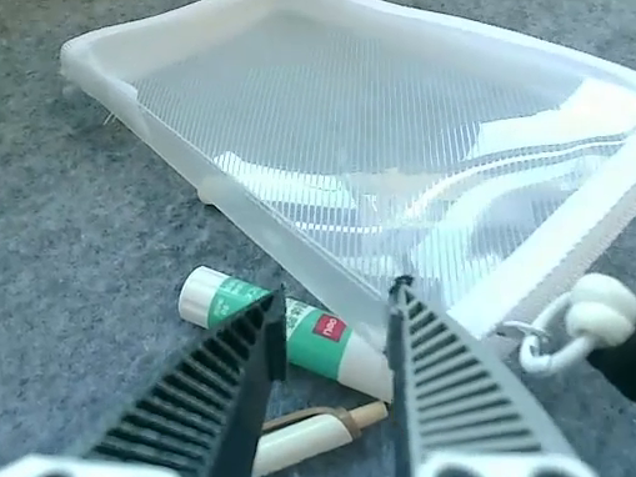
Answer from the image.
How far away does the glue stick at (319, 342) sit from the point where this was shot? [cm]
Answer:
17.5 cm
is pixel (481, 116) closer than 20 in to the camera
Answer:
yes
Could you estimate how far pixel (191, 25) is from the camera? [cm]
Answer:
27.2 cm
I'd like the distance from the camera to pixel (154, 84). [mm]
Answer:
258 mm
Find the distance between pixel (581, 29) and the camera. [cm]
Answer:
27.2 cm
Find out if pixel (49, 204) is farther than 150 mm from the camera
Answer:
yes
